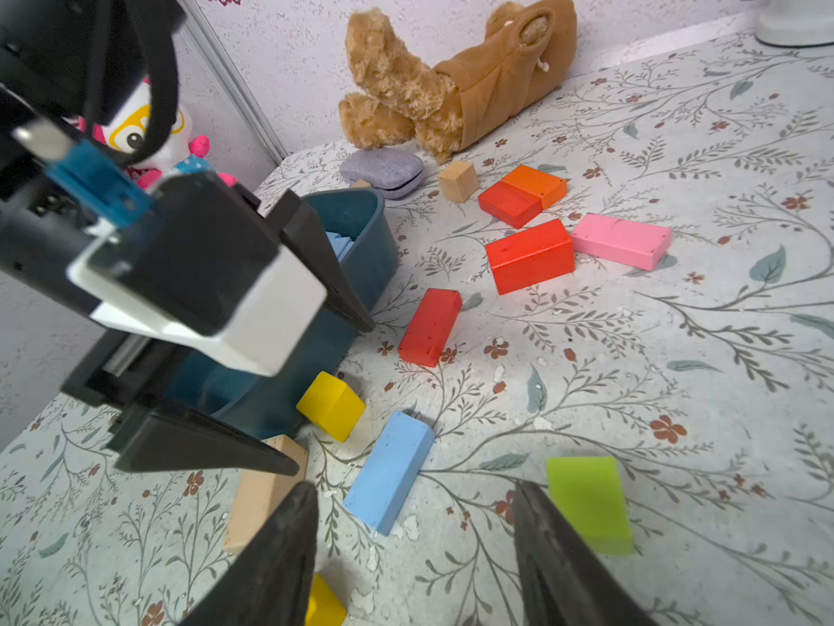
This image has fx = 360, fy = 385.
### Looking from the bottom of the picture upward, is the grey pouch seen earlier than the yellow cube located at (329, 403)? Return JSON.
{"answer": "no"}

### Turn the image upside down: which of the lime green block located at (584, 481) or the grey pouch would now appear lower? Return JSON.
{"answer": "the grey pouch"}

### Would the lime green block located at (584, 481) be in the half of this photo touching the neighbouring image if the neighbour went on the left? Return JSON.
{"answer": "no"}

### If you edit the photo so the lime green block located at (584, 481) and the grey pouch trade places, would the grey pouch then be on the left or right of the lime green block located at (584, 481)? Return JSON.
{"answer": "right"}

### Imagine walking toward the camera from a point far beyond both objects along its line of sight. Which would you reach first, the lime green block located at (584, 481) or the grey pouch? Return JSON.
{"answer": "the grey pouch"}

